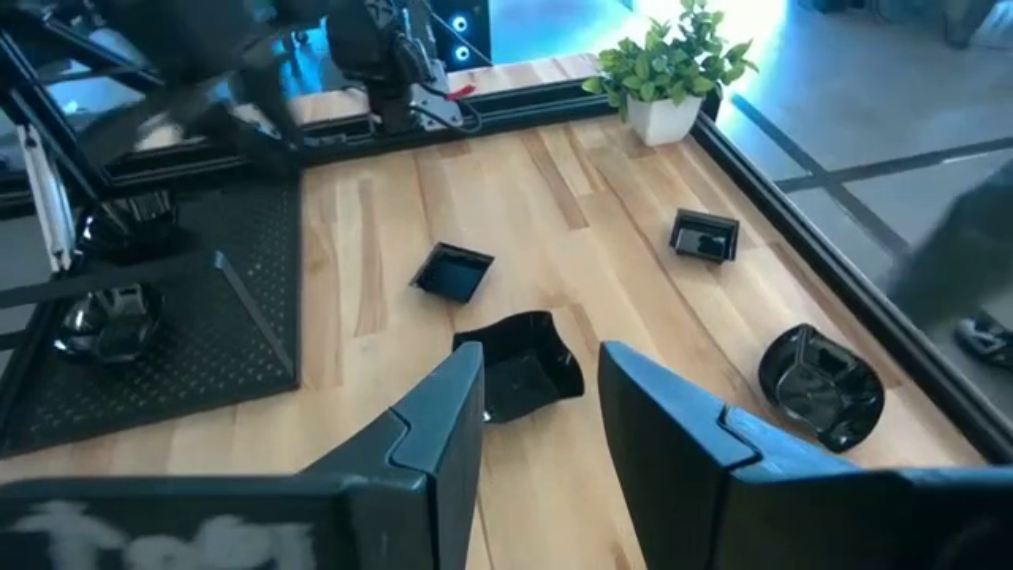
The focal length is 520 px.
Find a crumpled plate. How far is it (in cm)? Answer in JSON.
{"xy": [518, 368], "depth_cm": 43.1}
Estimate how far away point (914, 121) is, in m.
2.142
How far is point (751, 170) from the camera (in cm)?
57.7
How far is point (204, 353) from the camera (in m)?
0.453
